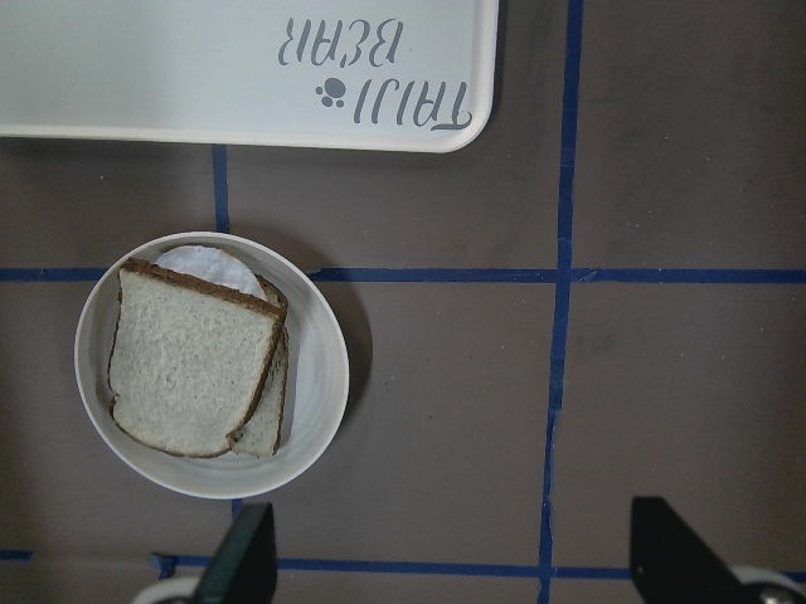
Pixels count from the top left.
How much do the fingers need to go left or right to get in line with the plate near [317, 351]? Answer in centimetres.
7.7 centimetres to the left

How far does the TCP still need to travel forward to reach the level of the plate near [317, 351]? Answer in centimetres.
26.9 centimetres

